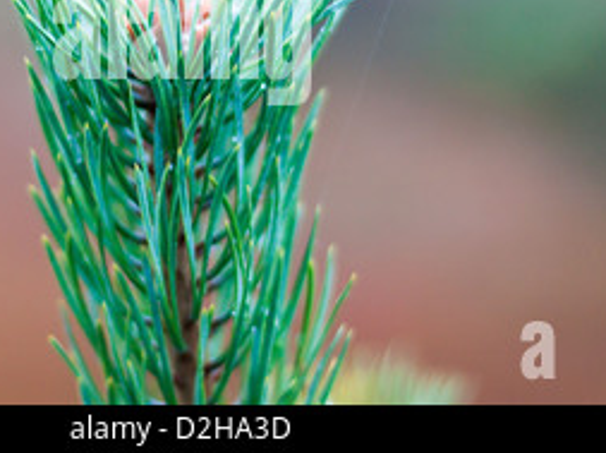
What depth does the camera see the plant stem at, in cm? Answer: 25.8
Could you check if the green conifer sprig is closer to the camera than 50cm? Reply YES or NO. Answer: YES.
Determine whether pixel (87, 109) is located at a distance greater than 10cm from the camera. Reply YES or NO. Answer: YES.
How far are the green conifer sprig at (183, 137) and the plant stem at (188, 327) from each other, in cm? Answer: 3.8
